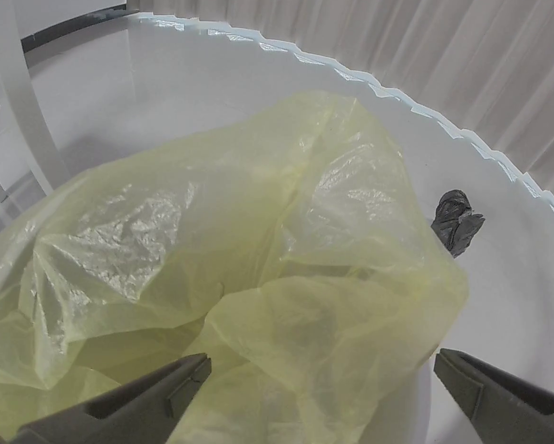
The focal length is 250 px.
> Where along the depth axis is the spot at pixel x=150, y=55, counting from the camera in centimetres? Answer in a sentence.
Measured from the camera, the spot at pixel x=150, y=55 is 85.6 centimetres away.
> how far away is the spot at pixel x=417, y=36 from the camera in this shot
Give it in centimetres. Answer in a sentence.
The camera is separated from the spot at pixel x=417, y=36 by 78.0 centimetres.
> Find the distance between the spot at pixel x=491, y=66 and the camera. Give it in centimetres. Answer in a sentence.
The z-distance from the camera to the spot at pixel x=491, y=66 is 66.6 centimetres.
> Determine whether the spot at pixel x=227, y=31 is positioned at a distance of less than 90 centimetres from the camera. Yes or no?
no
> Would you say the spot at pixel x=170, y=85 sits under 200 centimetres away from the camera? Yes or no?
yes
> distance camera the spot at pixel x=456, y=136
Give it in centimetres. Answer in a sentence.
The camera is separated from the spot at pixel x=456, y=136 by 91.1 centimetres.
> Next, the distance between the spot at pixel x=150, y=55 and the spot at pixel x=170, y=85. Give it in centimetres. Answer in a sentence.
Measured in 3D, the distance from the spot at pixel x=150, y=55 to the spot at pixel x=170, y=85 is 33.5 centimetres.
